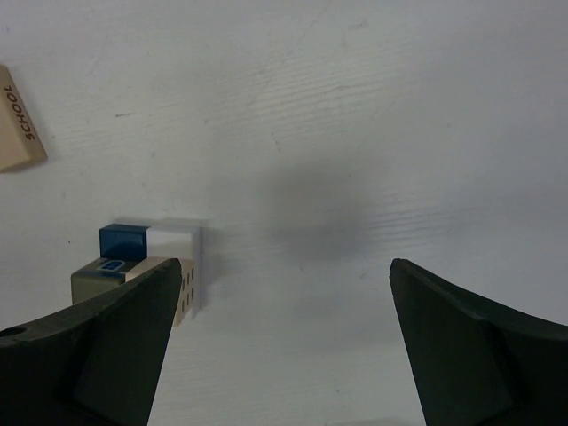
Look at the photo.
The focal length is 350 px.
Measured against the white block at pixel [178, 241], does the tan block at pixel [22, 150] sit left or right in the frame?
left
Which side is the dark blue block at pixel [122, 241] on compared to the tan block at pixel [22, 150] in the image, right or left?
right
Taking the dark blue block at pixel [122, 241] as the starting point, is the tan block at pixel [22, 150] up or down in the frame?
up
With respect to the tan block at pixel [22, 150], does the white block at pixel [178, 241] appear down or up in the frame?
down
